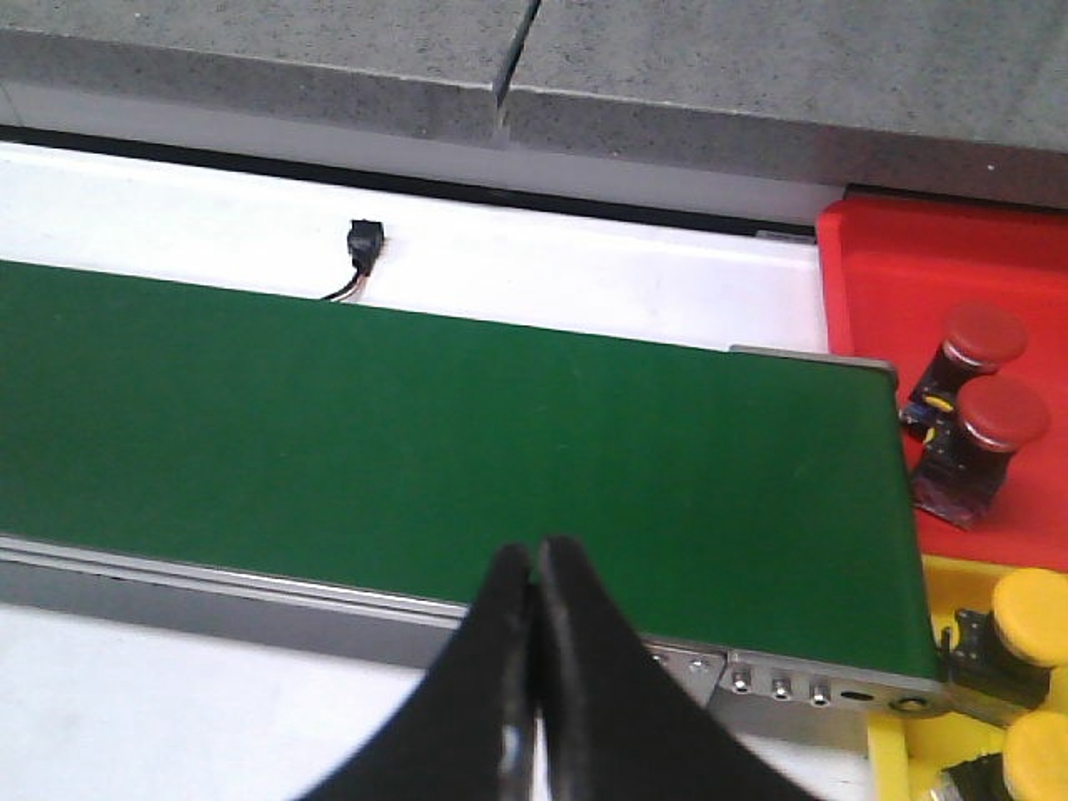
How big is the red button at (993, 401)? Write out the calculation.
True span ≈ 3.5 cm
Edge pixels: (973, 379), (1029, 441)
Apparent span = √((1029 − 973)² + (441 − 379)²) = 84 px
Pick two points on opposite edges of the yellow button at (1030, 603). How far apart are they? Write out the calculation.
True span ≈ 3.5 cm
Edge pixels: (1030, 568), (1030, 661)
Apparent span = 661 − 568 = 93 px
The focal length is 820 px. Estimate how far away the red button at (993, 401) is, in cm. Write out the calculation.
Distance from the camera = focal length × true span ÷ apparent span = 820 × 3.5 ÷ 84 = 34.2 cm
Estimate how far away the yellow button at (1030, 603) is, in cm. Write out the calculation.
Distance from the camera = focal length × true span ÷ apparent span = 820 × 3.5 ÷ 93 = 30.9 cm
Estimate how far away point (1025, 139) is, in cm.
46.7
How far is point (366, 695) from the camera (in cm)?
36.1
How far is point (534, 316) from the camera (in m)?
0.507
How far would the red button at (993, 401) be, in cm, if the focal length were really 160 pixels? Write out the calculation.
Distance from the camera = focal length × true span ÷ apparent span = 160 × 3.5 ÷ 84 = 6.7 cm
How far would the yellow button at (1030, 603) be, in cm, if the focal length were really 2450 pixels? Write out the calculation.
Distance from the camera = focal length × true span ÷ apparent span = 2450 × 3.5 ÷ 93 = 92.2 cm
